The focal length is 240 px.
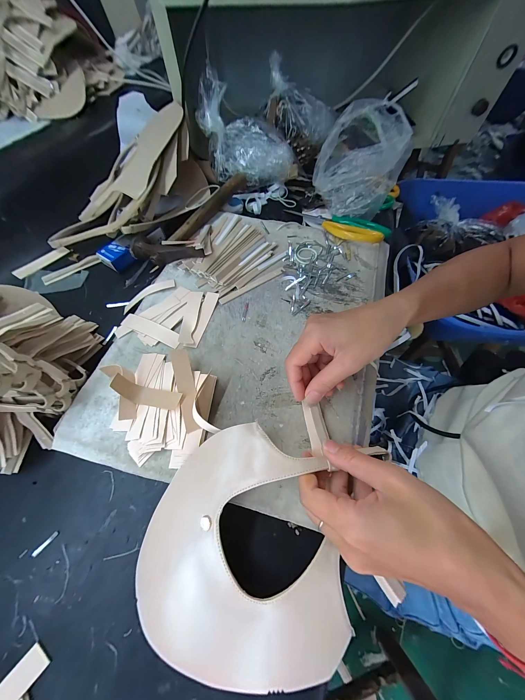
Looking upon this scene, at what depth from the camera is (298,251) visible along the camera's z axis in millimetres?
369

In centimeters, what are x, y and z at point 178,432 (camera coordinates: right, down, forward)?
(-8.2, 8.0, 23.4)

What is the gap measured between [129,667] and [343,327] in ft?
1.037

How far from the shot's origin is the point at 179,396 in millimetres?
246

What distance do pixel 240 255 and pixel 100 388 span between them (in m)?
0.245

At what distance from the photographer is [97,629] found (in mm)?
196

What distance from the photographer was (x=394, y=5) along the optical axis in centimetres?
41.6

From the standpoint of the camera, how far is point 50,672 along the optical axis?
18.5 cm

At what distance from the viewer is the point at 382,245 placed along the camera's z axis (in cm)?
37.7

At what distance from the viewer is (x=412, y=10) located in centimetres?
43.5

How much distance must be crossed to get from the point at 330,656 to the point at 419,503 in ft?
0.429

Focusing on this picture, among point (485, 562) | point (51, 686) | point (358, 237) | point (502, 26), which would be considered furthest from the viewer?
point (502, 26)

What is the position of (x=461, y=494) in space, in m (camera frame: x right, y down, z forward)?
(0.207, 0.150, 0.251)

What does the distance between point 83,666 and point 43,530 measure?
0.109m

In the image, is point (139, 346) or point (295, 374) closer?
point (295, 374)

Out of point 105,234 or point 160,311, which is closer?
point 160,311

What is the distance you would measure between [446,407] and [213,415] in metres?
0.316

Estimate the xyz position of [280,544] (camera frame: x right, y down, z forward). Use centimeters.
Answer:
(1.6, 17.3, 21.5)

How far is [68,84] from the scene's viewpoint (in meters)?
0.509

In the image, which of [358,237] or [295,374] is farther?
[358,237]

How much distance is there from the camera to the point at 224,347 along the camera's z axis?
11.51 inches

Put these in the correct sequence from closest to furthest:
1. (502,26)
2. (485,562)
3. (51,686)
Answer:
(485,562) → (51,686) → (502,26)

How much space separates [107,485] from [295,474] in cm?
19.5
